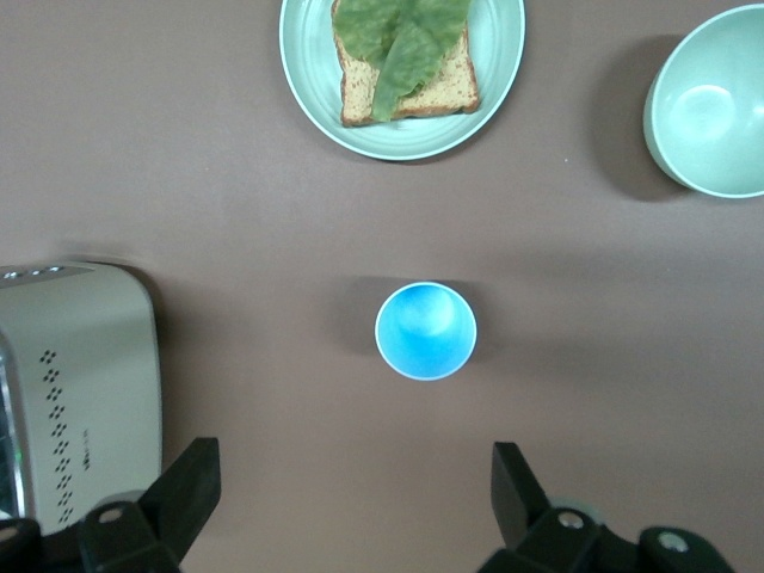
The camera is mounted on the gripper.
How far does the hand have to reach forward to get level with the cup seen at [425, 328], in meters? The approach-axis offset between the TCP and the cup seen at [425, 328] is 0.273 meters.
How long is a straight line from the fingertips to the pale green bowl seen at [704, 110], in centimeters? The straight-line distance between the gripper tips and the pale green bowl seen at [704, 110] is 40.9 centimeters.
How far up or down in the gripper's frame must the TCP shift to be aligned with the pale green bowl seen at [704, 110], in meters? The up/down offset of the pale green bowl seen at [704, 110] from the tool axis, in the gripper frame, is 0.193 meters up.
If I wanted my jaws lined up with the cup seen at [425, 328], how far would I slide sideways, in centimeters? Centering the tool tip on the cup seen at [425, 328] calls for a sideways translation of 4.7 centimeters to the right.
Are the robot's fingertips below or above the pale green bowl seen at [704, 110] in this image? In the image, the robot's fingertips are below the pale green bowl seen at [704, 110].
